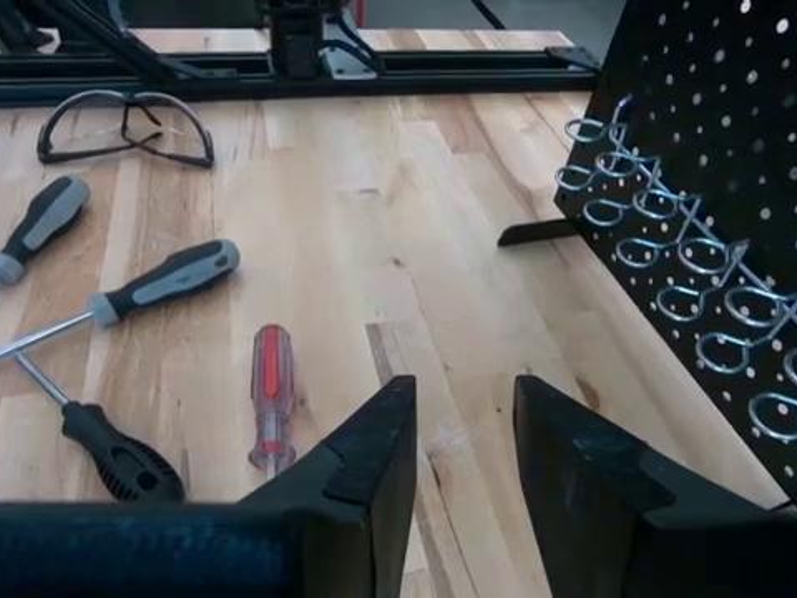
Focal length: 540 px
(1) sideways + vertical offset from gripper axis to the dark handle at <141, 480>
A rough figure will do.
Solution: To line the gripper up with the dark handle at <141, 480> in its own frame, it should move 15 cm to the left and 12 cm down.
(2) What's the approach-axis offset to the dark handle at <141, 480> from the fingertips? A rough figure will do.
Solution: About 12 cm along the axis.
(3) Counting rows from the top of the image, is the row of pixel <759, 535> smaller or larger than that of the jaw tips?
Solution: The row number is larger for pixel <759, 535>.
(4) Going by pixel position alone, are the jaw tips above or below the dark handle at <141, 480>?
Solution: The jaw tips appear above the dark handle at <141, 480> in the picture.
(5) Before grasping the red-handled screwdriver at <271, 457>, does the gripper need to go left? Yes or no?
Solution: Yes.
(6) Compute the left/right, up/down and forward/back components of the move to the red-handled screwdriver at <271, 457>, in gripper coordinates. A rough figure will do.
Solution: You'd move 9 cm to the left, 13 cm down and 15 cm forward.
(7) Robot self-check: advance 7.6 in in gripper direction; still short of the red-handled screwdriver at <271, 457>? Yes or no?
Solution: No.
